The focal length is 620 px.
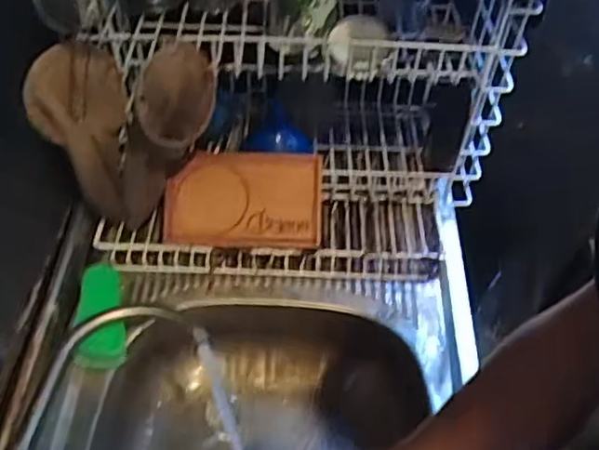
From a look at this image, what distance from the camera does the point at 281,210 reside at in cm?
77.8

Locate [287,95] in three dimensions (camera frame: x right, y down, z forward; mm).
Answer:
(-17, -194, 921)

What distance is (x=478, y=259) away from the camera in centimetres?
112.9

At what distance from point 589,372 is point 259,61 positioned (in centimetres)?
47.6

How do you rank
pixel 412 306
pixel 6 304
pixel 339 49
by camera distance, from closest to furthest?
1. pixel 6 304
2. pixel 339 49
3. pixel 412 306

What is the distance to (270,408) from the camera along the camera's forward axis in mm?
801

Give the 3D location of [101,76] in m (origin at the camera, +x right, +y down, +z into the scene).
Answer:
(-0.212, -0.159, 0.659)

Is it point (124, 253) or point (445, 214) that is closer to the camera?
point (124, 253)

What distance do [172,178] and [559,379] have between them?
51.4 centimetres

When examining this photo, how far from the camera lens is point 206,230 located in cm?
78.7

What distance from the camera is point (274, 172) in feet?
2.518

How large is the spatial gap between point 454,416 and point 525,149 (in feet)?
2.205

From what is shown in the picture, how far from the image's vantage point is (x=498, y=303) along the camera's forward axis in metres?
1.170

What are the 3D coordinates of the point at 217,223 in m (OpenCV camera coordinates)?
(-0.105, -0.002, 0.785)

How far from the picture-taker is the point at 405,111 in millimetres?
1004

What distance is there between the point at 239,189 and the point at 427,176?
0.809 feet

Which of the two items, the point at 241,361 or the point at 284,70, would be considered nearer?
the point at 284,70

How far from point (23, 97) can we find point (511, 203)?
2.603 ft

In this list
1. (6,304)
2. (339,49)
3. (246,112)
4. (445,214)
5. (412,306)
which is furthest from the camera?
(246,112)

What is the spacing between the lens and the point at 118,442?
2.448ft

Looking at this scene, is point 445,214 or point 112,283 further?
point 445,214

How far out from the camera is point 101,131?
69.5cm

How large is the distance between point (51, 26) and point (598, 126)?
86.8 cm
